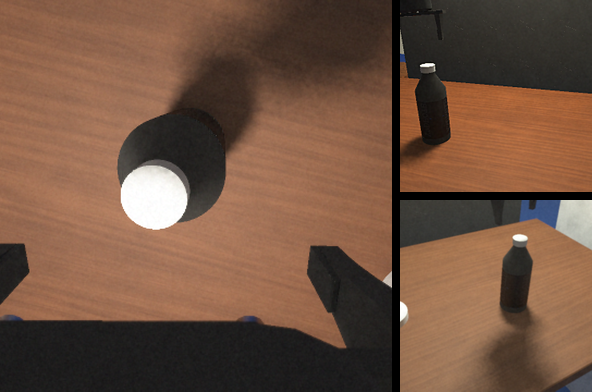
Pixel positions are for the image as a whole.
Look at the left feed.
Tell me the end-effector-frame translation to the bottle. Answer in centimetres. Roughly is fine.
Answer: 1 centimeter left, 1 centimeter up and 5 centimeters forward to reach the bottle.
